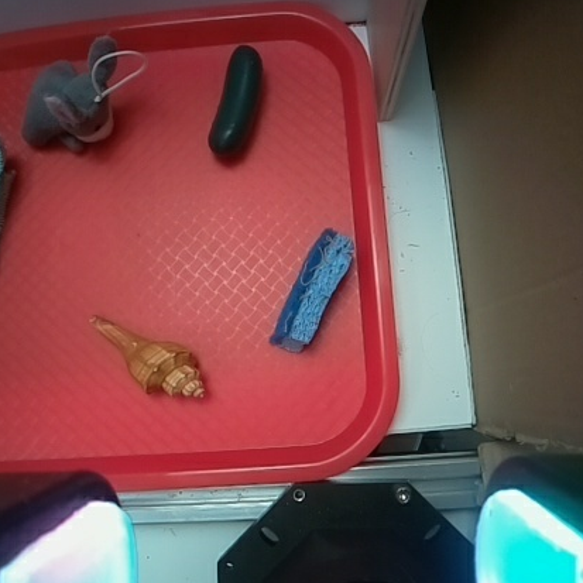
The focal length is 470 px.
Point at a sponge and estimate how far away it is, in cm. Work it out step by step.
Pixel: (315, 287)
Endpoints: (285, 349), (342, 235)
Span in the image = √((342 − 285)² + (349 − 235)²) = 127 px
Actual span ≈ 8.2 cm
Depth = focal length × actual span ÷ span in the image = 470 × 8.2 ÷ 127 = 30.3 cm
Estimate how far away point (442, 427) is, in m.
0.303
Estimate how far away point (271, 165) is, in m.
0.316
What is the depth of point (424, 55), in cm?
32.5
